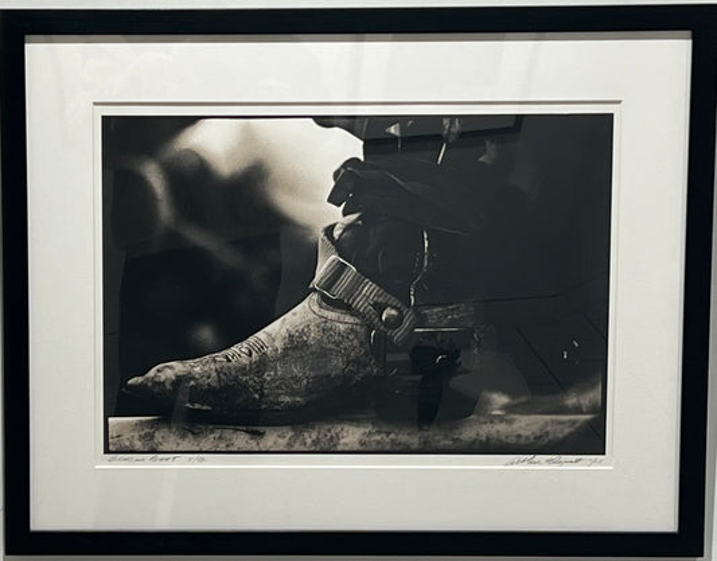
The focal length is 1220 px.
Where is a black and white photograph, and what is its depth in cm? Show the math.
Pixel: (357, 283)
Opposite edges: (106, 283), (607, 283)
Span in pixels = 607 - 106 = 501 px
Physical span ≈ 44.5 cm
Depth = focal length × physical span / span in pixels = 1220 × 44.5 / 501 = 108.4 cm
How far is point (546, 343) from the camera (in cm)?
108.8
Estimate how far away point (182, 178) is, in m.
1.081
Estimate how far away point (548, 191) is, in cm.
108.0
